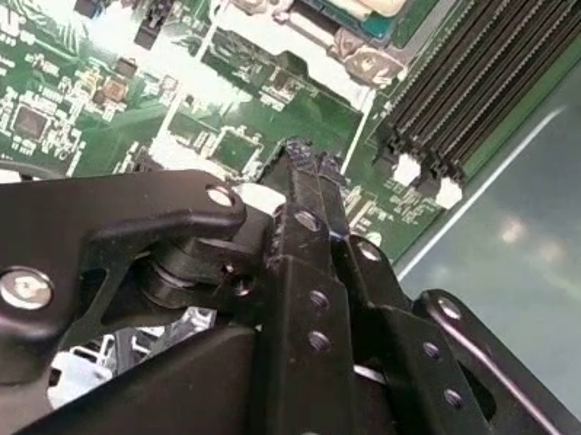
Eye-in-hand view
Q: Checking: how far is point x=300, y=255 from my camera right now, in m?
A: Maybe 0.111m.
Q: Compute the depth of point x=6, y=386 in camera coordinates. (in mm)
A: Its depth is about 66mm.
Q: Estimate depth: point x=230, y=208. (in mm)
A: Close to 116mm.
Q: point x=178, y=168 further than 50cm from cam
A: No
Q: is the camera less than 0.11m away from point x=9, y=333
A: Yes
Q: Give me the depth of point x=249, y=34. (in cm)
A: Close to 18.9cm.
